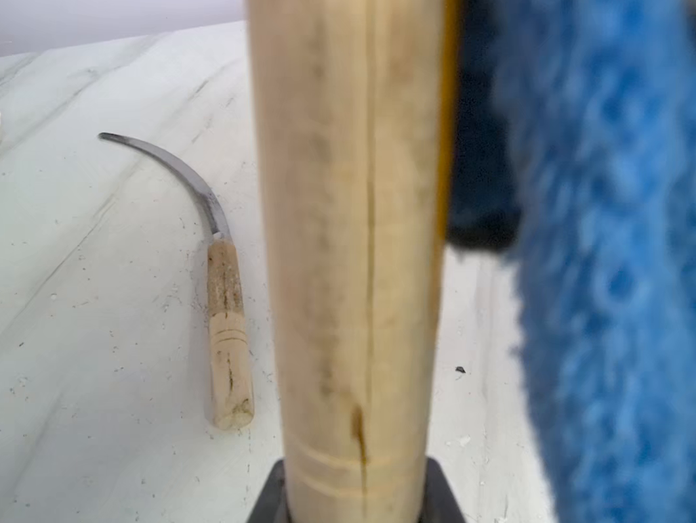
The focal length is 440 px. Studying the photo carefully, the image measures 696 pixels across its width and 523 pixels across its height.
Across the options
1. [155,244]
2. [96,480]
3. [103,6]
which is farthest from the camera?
[103,6]

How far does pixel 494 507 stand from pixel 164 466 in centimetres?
19.4

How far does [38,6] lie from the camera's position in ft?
1.46

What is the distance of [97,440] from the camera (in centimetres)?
24.9

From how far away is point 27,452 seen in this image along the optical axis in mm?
239

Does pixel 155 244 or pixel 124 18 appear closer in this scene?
pixel 155 244

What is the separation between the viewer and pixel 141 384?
273 millimetres

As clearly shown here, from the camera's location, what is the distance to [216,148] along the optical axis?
422mm

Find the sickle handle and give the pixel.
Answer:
[349,188]

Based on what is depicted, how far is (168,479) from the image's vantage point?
24.6cm

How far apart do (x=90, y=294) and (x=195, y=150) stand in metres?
0.17

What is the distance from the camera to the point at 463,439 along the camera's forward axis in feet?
0.99

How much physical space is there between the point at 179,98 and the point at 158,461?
340 millimetres

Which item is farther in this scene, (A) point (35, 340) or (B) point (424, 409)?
(A) point (35, 340)

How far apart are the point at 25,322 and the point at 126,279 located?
0.06 m

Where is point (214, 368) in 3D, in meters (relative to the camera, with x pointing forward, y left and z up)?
(0.268, 0.078, -0.058)

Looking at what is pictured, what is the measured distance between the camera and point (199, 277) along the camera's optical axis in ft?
1.08

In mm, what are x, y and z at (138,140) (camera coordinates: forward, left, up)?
(402, 190, 104)
